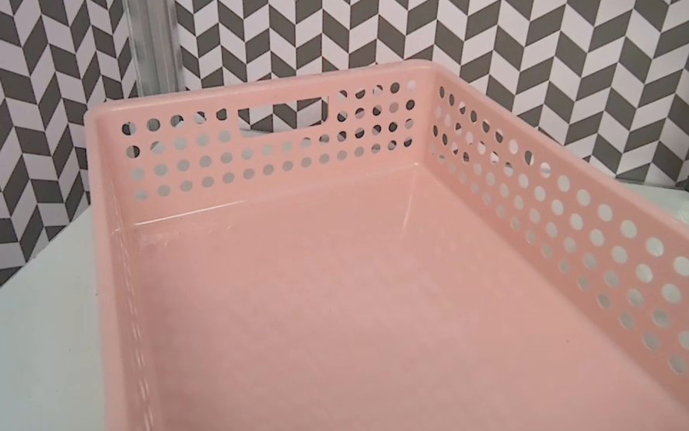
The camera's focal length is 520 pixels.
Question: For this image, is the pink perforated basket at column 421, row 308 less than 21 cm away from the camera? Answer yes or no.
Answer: no

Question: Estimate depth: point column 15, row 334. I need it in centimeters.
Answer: 29.0

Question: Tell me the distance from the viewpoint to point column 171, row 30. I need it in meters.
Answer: 0.487

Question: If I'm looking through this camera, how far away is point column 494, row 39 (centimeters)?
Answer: 45.5

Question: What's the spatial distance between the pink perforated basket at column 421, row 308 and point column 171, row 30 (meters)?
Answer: 0.351

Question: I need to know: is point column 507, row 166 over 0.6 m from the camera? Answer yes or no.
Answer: no

